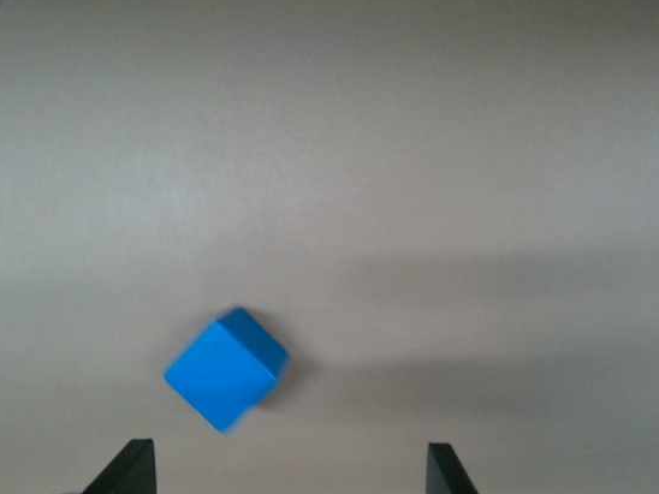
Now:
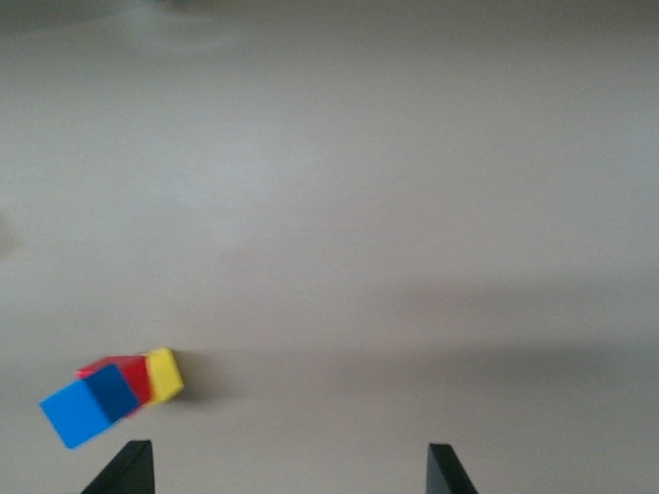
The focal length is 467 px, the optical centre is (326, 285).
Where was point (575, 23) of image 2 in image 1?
[483, 28]
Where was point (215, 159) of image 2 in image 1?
out of view
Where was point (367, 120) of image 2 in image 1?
[169, 171]
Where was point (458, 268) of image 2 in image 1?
[316, 399]
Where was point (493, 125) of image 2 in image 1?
[363, 183]
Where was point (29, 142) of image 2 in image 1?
out of view
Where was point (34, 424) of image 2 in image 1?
out of view
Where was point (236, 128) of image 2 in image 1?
out of view
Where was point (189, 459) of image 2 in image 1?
out of view
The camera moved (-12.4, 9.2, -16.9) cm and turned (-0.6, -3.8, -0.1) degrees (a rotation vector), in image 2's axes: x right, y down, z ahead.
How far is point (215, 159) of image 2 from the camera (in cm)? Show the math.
Match in image 1: out of view, so can't triangulate
Depth by eye ~ 50.1 cm
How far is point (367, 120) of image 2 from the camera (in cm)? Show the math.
Match in image 1: (169, 171)
Lens distortion: small
Corrected for the turn = (169, 171) rotated by (0.6, 3.8, 0.1) degrees = (203, 168)
Disparity in x = 203 - 367 = -164 px
Pixels from centre = 203 - 326 = -123 px
Depth = (focal length * move right - pixels from centre * move ahead) / disparity = (467 * (-12.4) - (-123) * (-16.9)) / (-164) = (-5790.8 - 2078.7) / (-164) = -7869.5 / (-164) = 48.0 cm
